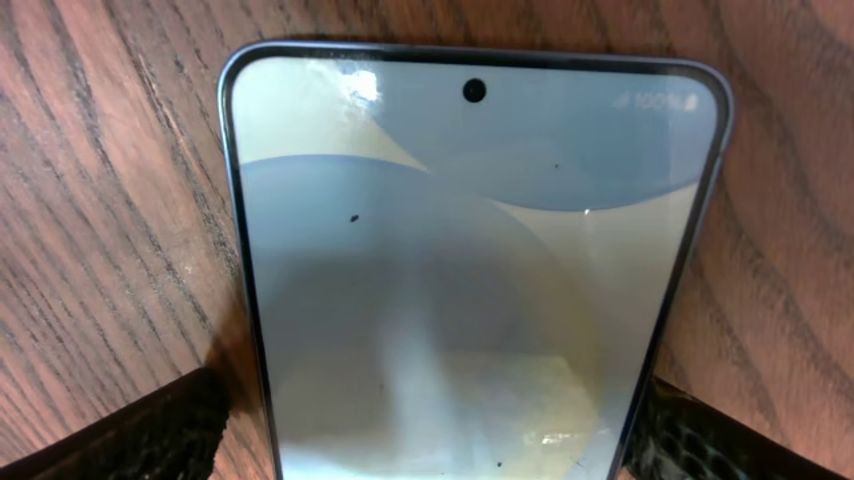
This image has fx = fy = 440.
tip-to-phone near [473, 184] offset ... right 8 mm; up 49 mm; back 2 mm
